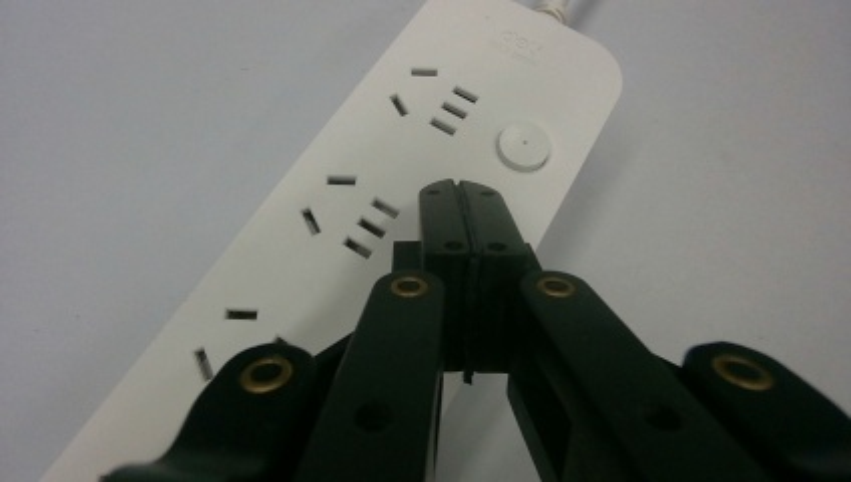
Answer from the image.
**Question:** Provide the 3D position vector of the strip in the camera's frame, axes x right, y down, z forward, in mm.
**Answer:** [-12, -8, 117]

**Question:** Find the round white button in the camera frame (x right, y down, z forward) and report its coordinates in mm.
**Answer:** [27, -26, 122]

